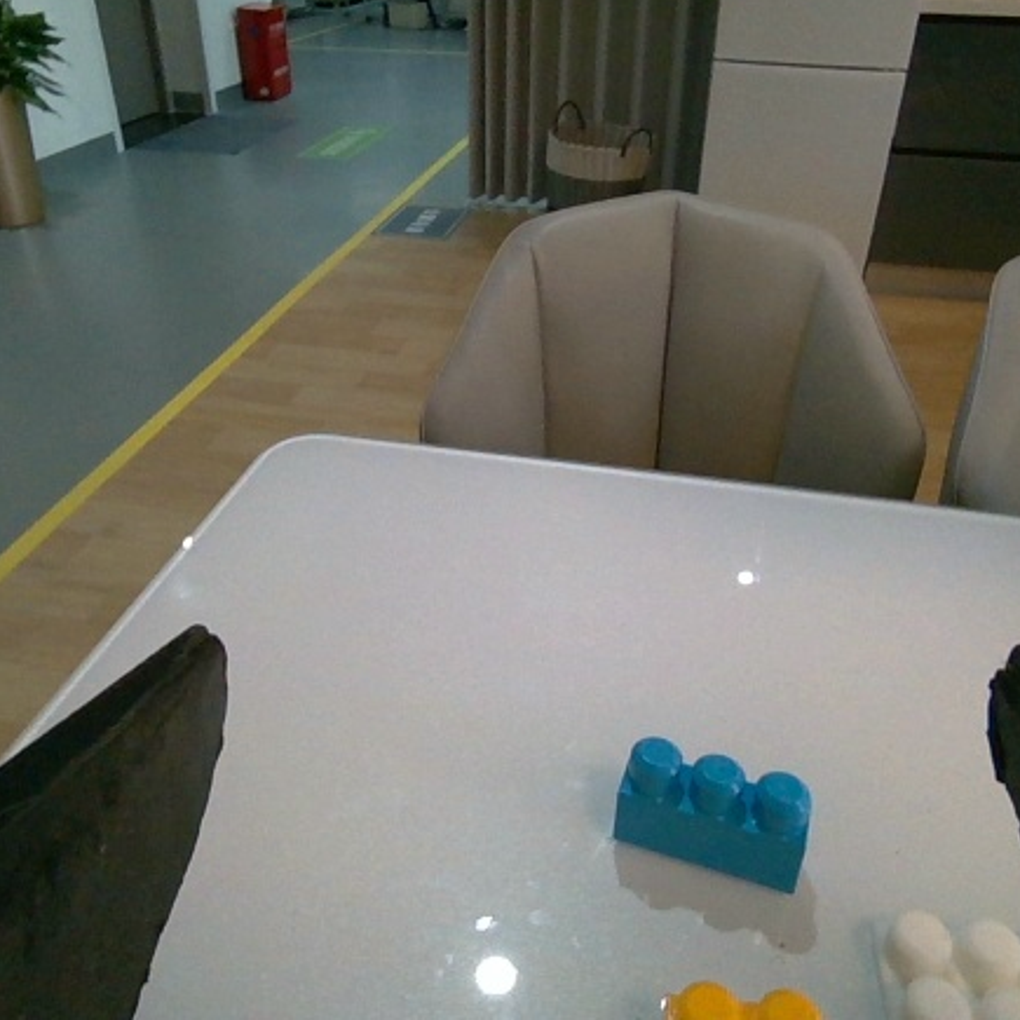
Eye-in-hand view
length (the blue brick seen at (685, 810)): 0.089 m
